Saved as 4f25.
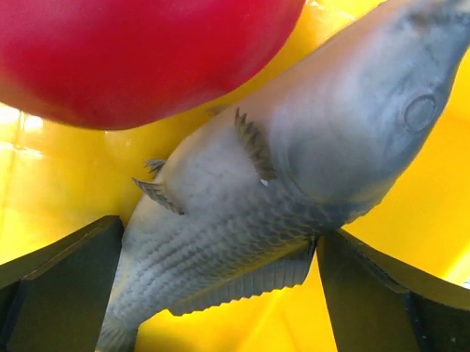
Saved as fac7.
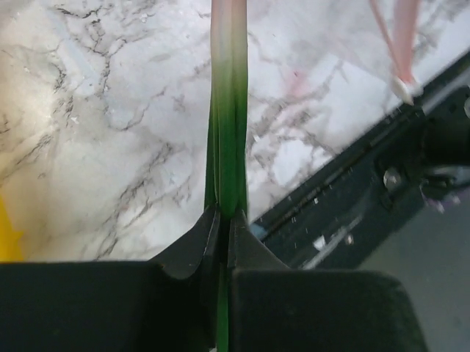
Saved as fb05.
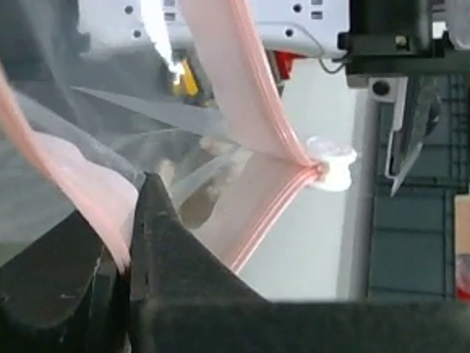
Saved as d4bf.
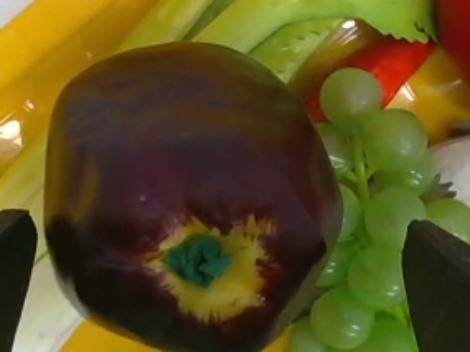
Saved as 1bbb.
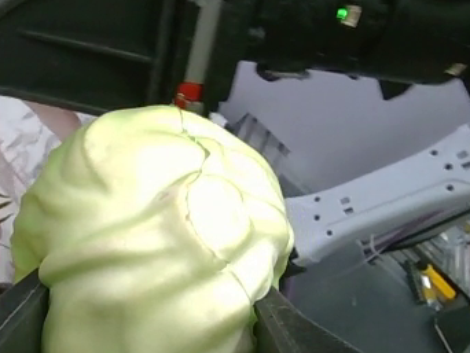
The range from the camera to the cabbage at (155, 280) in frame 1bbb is 11cm.
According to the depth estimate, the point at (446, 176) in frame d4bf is 21cm from the camera.
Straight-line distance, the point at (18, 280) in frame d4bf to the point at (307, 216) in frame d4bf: 7cm.
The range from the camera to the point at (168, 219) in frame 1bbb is 12cm.
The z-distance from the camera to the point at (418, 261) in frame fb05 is 238cm.
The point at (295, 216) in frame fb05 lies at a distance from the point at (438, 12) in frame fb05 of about 218cm.
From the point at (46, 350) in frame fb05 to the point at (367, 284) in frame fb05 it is 243cm.
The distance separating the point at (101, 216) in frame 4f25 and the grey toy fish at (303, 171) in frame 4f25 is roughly 9cm.
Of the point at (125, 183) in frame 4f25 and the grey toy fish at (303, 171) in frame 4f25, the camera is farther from the point at (125, 183) in frame 4f25.
